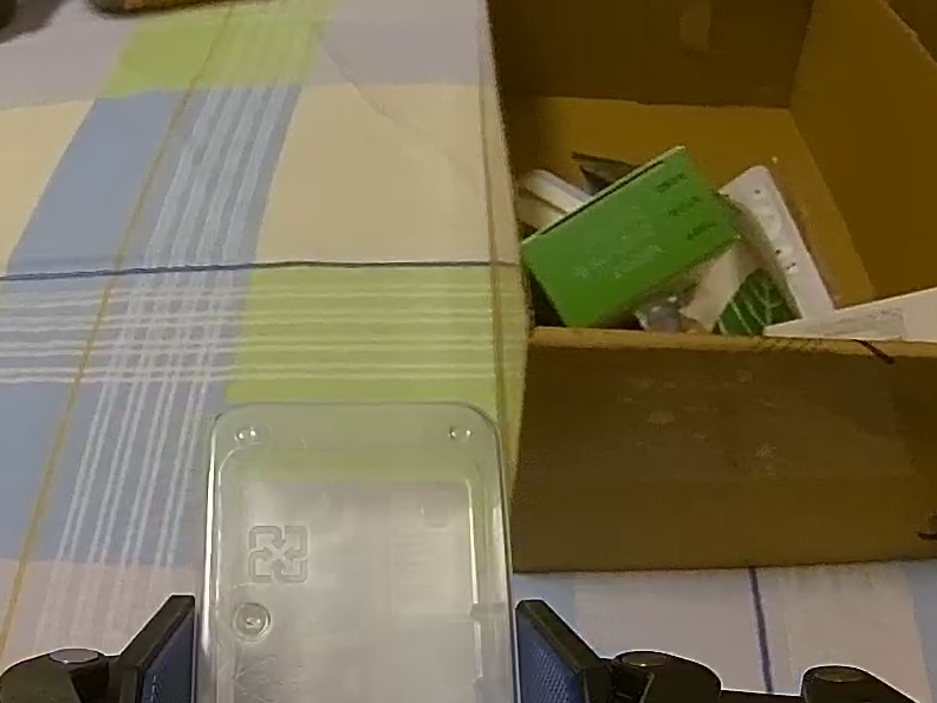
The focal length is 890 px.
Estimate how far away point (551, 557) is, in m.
0.322
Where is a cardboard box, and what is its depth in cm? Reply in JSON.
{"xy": [639, 34], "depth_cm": 48.1}
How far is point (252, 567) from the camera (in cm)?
14.1
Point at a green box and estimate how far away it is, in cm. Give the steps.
Pixel: (652, 227)
Edge pixels: (599, 194), (659, 289)
Apparent size = sqrt((659 - 599)**2 + (289 - 194)**2) = 112 px
Real size ~ 3.1 cm
Distance = focal length * real size / apparent size = 890 * 3.1 / 112 = 24.6 cm
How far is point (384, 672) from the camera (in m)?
0.131
